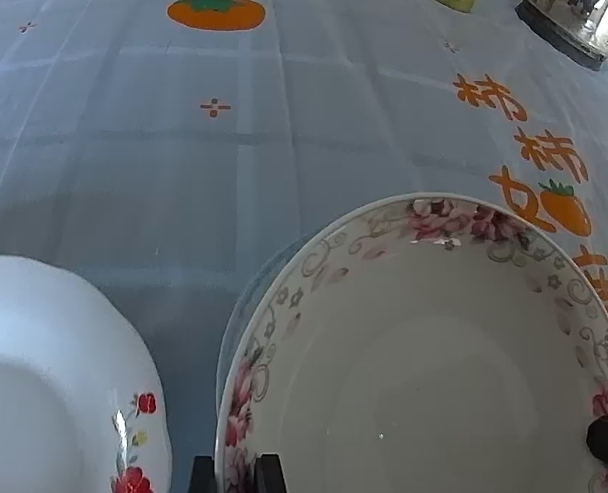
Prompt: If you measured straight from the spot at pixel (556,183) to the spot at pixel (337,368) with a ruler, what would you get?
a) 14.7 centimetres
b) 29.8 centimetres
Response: b)

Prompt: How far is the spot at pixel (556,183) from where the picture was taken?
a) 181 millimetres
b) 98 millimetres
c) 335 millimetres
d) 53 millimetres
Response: c)

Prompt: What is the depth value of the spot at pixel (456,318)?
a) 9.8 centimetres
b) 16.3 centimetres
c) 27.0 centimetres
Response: b)

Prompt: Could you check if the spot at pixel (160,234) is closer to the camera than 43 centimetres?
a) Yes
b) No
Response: a)

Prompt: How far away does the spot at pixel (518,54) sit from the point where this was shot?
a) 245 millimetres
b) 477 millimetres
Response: b)

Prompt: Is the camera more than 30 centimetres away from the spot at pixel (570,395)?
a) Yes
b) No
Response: b)

